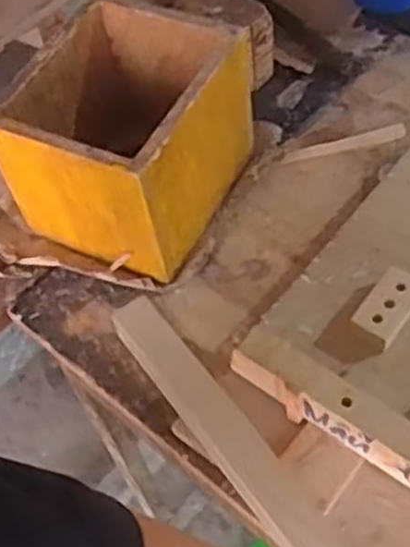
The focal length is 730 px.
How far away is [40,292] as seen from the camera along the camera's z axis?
0.795m

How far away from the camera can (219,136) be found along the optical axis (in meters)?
0.751

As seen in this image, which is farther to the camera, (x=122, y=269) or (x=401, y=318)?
(x=122, y=269)

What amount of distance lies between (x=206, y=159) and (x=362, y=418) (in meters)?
0.312

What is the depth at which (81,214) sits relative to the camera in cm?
74.8

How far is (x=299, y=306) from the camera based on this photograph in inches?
28.08

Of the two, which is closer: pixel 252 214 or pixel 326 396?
pixel 326 396

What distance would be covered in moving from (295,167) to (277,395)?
322 millimetres

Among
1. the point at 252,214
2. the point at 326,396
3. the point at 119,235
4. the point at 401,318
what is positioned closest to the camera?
the point at 326,396

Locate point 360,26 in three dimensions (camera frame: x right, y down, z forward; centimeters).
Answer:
(21.5, -34.1, 102.1)

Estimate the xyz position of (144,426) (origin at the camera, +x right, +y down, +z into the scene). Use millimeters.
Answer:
(-58, 146, 695)

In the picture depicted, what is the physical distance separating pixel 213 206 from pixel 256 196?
0.198ft

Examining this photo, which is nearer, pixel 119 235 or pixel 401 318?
pixel 401 318

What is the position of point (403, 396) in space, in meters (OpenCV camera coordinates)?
(0.176, 0.109, 0.641)

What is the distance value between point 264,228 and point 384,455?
317 mm

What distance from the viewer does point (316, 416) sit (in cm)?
60.4

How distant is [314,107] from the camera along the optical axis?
928 millimetres

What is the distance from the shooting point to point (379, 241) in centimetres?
74.4

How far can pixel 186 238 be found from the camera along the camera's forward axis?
30.37 inches

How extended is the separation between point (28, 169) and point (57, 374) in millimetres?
1032

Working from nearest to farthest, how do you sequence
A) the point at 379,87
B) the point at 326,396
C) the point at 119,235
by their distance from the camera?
1. the point at 326,396
2. the point at 119,235
3. the point at 379,87

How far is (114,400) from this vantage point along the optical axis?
2.339 feet

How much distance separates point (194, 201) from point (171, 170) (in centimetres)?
7.6
